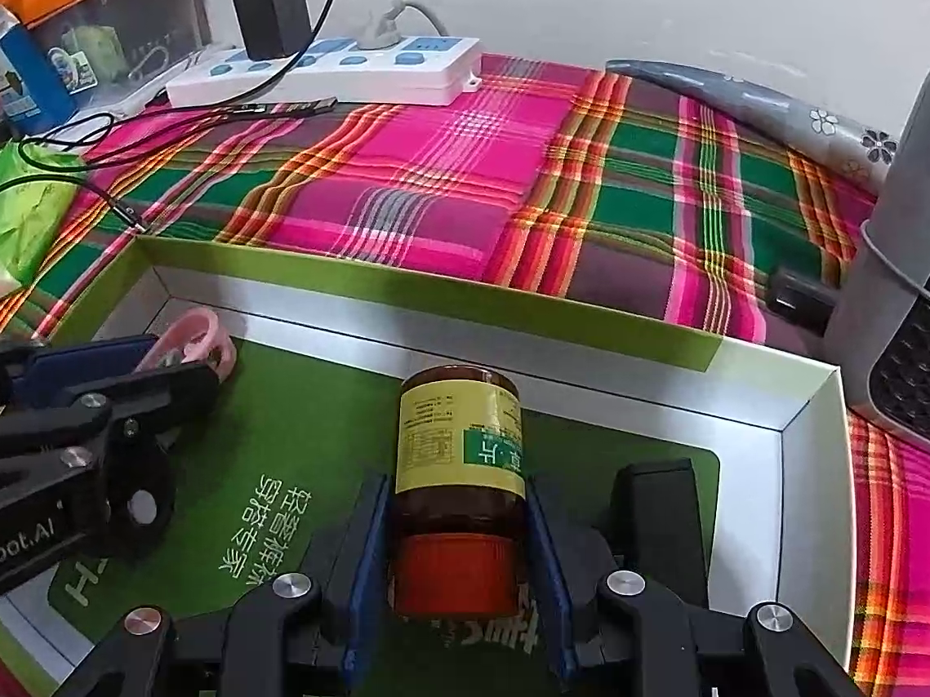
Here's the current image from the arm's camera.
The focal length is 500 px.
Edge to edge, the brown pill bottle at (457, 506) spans 3 cm.
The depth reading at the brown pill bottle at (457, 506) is 10 cm.
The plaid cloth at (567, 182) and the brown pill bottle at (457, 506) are 18 cm apart.
